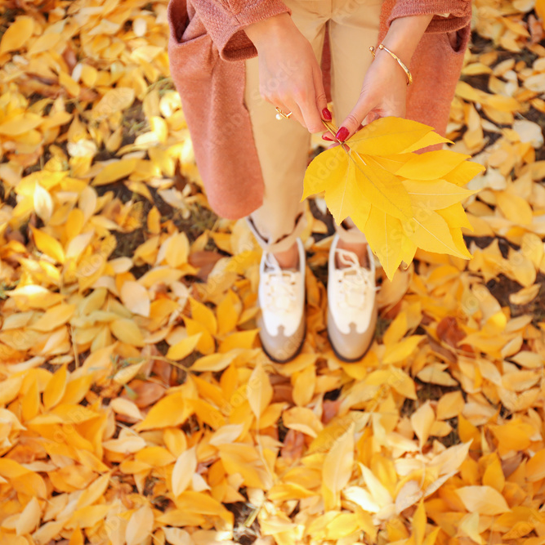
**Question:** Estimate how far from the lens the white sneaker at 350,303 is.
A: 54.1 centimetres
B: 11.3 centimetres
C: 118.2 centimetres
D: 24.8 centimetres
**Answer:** C: 118.2 centimetres

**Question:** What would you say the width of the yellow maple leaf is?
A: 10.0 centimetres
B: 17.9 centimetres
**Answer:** B: 17.9 centimetres

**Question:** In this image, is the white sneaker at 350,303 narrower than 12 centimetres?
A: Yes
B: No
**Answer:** A: Yes

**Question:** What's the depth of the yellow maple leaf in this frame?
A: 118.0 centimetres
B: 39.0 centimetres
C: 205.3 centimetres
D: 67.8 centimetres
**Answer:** D: 67.8 centimetres

